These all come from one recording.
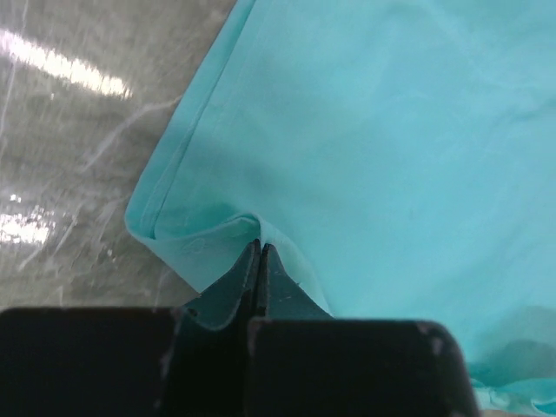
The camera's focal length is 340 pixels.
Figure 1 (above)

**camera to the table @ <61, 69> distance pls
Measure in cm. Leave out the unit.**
14.9

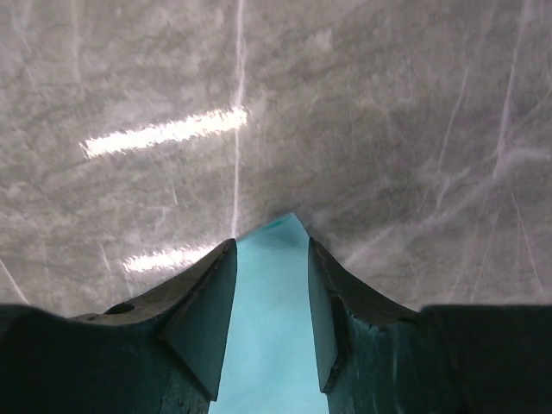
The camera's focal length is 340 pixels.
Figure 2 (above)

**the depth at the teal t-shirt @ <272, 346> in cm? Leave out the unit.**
19.4

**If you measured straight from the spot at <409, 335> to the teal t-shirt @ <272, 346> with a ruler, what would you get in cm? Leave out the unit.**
17.1

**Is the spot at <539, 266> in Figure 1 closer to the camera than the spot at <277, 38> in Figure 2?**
No.

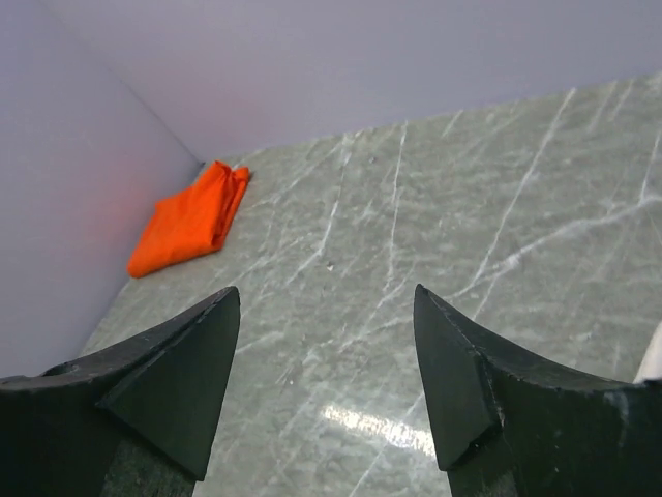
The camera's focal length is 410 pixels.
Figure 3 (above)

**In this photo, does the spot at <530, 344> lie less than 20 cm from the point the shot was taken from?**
No.

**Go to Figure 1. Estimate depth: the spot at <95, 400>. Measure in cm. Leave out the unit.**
2.9

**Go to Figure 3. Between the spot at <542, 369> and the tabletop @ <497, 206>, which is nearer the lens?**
spot at <542, 369>

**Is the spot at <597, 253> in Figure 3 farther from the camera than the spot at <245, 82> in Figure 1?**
Yes.

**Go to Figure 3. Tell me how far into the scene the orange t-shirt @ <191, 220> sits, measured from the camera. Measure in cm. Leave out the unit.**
75.9

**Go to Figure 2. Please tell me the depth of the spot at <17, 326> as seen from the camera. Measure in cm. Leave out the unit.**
3.3

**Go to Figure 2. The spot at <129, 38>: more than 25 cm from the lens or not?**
No.

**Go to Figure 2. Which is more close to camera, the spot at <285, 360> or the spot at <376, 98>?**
spot at <376, 98>

